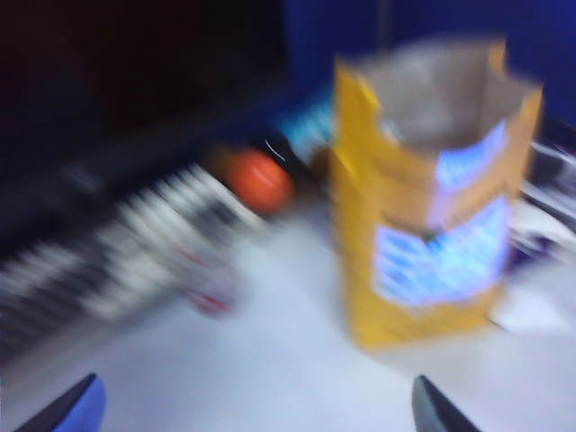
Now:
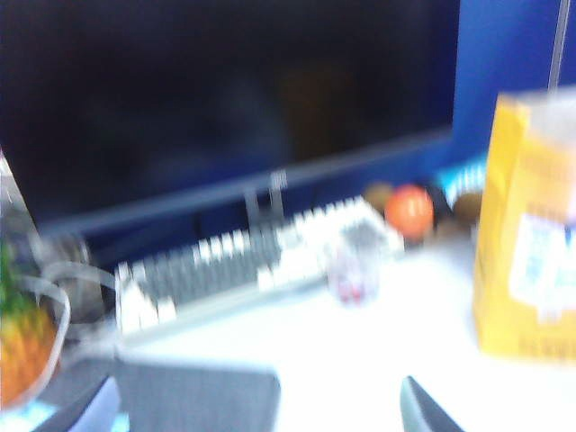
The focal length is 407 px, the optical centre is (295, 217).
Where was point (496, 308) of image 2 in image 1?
[366, 307]
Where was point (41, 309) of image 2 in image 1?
out of view
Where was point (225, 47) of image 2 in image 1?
out of view
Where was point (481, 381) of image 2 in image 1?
[360, 381]
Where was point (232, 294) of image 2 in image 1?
[59, 340]
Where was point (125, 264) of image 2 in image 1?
out of view
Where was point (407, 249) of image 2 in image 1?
[268, 226]
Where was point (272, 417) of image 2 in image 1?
out of view
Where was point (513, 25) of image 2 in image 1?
out of view
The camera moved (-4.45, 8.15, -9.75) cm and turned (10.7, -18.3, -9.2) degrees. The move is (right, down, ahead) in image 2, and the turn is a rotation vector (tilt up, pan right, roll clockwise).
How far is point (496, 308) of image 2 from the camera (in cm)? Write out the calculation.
Match in image 1: (366, 307)
Lens distortion: small
Without the rotation = (366, 307) rotated by (-10.7, 18.3, 9.2) degrees = (497, 432)
Parallax in y = 432 - 308 = 124 px
Pixels from centre = 432 - 217 = 215 px
Depth = (focal length · move down - pixels from centre · move ahead) / parallax = (407 · 8.15 - 215 · (-9.75)) / 124 = (3317.05 - (-2096.25)) / 124 = 5413.3 / 124 = 43.7 cm
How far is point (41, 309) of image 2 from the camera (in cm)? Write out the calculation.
Match in image 1: out of view, so can't triangulate
Depth by eye ≈ 48.9 cm
